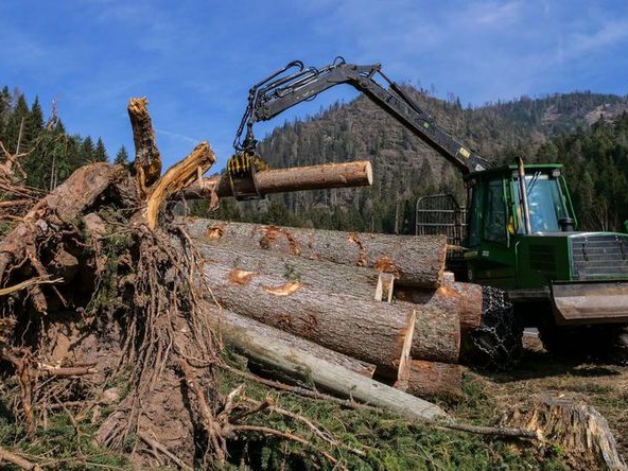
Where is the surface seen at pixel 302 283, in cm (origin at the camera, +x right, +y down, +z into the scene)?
(-11, 48, 601)

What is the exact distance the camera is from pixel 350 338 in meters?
5.35

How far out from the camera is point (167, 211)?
4.92 metres

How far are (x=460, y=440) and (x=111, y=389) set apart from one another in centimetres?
232

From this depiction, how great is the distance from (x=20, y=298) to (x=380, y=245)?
14.0 ft

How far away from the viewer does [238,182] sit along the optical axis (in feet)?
26.8

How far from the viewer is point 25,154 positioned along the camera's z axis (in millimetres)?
4840

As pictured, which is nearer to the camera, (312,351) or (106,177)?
(106,177)

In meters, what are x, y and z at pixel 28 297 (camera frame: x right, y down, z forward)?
(-1.86, 0.40, 3.95)

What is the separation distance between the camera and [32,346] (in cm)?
411

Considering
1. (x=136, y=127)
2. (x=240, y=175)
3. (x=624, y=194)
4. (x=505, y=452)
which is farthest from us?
(x=624, y=194)

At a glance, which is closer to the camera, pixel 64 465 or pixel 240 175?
pixel 64 465

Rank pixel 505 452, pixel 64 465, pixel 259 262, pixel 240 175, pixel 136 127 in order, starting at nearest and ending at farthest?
1. pixel 64 465
2. pixel 505 452
3. pixel 136 127
4. pixel 259 262
5. pixel 240 175

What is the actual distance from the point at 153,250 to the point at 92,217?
0.48m

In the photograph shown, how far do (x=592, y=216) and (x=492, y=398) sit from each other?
63877 mm

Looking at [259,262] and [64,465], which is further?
[259,262]

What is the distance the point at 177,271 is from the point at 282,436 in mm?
1393

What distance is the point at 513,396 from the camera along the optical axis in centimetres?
634

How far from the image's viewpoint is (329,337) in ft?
17.8

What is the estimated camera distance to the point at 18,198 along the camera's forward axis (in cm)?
453

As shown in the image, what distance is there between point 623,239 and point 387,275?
344 centimetres

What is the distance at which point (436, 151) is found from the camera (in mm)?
10871

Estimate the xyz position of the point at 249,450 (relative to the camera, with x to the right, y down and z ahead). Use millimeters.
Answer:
(-428, 1435, 4031)
